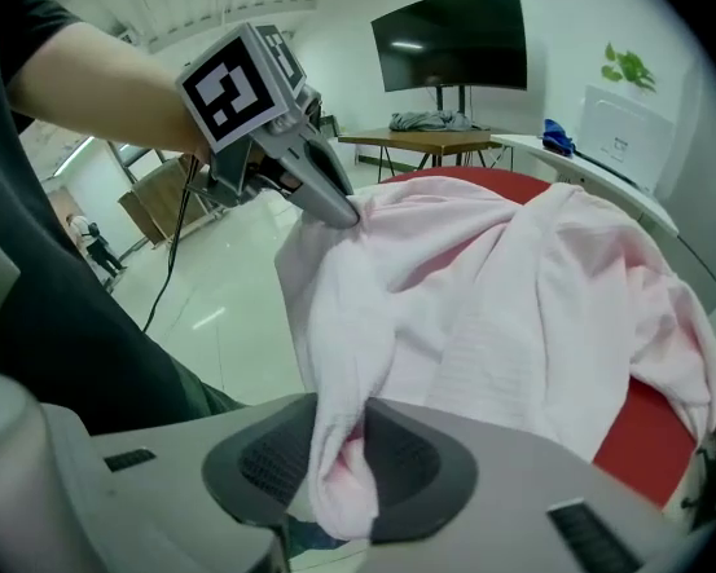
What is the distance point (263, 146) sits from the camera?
0.366 ft

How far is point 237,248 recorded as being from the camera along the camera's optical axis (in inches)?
67.57

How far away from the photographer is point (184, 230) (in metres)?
2.37

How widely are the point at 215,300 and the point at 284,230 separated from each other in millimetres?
886

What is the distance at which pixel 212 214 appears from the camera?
2.51 meters

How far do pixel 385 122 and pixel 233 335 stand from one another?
109.16 inches

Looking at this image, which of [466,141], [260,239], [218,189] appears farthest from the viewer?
[260,239]

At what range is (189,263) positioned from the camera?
177.3 cm

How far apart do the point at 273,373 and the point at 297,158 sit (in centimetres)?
93.2

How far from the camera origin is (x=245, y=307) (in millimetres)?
1157

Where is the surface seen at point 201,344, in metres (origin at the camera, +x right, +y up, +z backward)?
(-1.000, -0.362, -1.002)

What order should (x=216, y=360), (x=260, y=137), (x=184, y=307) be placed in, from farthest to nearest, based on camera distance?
(x=184, y=307) > (x=216, y=360) > (x=260, y=137)

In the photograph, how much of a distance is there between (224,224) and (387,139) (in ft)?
8.49

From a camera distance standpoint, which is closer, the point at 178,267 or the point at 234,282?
the point at 234,282

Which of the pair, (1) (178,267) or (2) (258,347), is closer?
(2) (258,347)

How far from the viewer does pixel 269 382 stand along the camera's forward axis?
2.630ft

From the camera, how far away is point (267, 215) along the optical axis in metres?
2.13

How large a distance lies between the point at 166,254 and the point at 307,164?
350.3 cm

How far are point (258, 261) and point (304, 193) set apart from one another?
1.53 metres

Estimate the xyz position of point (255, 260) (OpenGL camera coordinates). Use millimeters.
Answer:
(-844, 225, -1501)

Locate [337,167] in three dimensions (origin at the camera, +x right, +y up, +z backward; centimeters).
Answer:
(-2.0, 12.2, -18.4)

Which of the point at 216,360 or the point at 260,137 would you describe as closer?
the point at 260,137

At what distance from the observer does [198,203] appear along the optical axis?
236.0 centimetres
